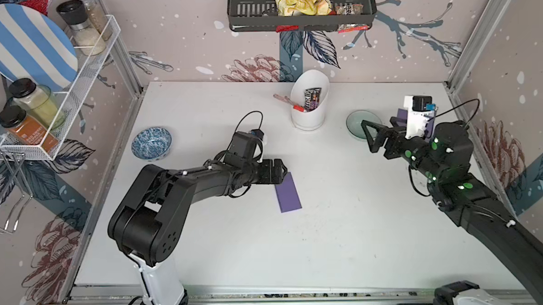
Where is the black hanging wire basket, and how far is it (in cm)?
(251, 6), 96.1 cm
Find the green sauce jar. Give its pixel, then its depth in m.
(38, 102), 0.658 m
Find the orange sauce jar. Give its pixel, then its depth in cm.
(29, 130), 62.5 cm
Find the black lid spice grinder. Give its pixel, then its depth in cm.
(73, 13), 79.6 cm
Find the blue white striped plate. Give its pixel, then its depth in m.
(37, 50), 0.744 m
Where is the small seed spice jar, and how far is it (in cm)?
(95, 13), 86.1 cm
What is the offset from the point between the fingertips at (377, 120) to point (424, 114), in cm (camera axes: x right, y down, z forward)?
6.3, -1.4, -11.4
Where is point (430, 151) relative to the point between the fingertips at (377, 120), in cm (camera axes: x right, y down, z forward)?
5.4, 5.7, -15.9
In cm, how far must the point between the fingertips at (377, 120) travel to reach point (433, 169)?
18.9
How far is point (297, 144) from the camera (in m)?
1.082
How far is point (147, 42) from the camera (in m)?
1.130
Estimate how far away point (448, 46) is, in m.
1.194
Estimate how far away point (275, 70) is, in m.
1.246
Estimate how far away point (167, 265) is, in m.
0.573
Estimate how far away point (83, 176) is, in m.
0.964
